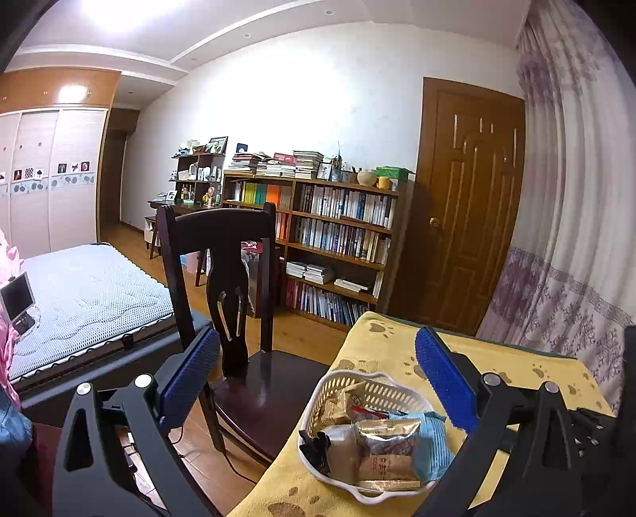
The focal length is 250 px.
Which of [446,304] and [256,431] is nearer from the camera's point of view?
[256,431]

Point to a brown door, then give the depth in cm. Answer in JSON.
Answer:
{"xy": [469, 207], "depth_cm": 149.6}

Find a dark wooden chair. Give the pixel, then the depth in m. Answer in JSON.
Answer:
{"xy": [222, 278], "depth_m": 0.651}

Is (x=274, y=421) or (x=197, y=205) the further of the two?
(x=197, y=205)

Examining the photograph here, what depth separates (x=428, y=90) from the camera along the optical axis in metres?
1.411

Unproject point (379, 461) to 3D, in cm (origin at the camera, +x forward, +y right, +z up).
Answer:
(16.7, 6.0, -18.9)

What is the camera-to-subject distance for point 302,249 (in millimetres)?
1931

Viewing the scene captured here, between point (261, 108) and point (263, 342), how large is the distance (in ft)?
7.430

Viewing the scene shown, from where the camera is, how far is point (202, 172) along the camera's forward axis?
95.53 inches

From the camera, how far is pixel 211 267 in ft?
2.026

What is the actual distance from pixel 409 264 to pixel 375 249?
1.098 feet

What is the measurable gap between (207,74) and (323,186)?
2.661 metres

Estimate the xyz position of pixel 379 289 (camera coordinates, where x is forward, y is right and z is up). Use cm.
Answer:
(172.2, 46.3, -21.0)

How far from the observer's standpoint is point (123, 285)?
114.3cm

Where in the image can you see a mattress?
(79, 290)

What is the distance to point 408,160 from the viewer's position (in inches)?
64.35

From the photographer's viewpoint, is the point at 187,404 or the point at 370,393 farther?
the point at 370,393

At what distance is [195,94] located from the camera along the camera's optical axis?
8.463ft

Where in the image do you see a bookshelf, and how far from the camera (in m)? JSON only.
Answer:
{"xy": [334, 243], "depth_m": 1.852}

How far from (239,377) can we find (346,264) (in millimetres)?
1367

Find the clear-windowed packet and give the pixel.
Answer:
(387, 449)

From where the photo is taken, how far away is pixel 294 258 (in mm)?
2066
